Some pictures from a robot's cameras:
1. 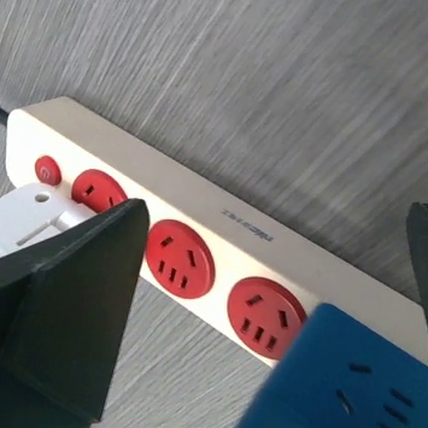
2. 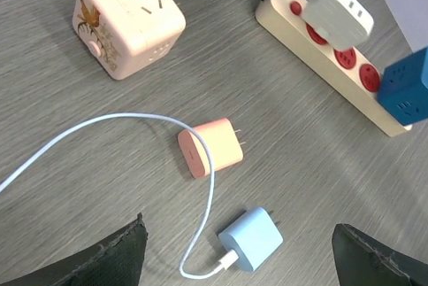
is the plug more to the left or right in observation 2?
left
